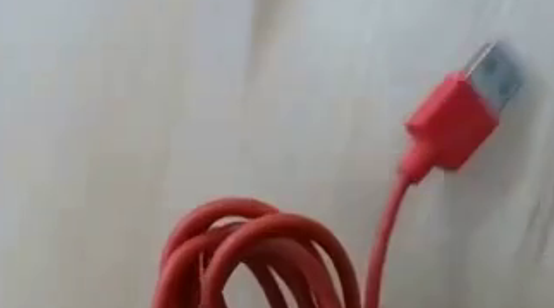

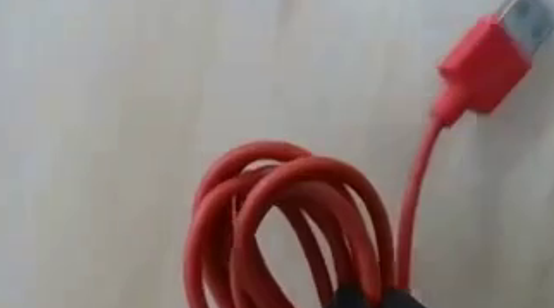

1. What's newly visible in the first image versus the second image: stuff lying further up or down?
Up
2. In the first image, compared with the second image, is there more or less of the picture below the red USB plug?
Less
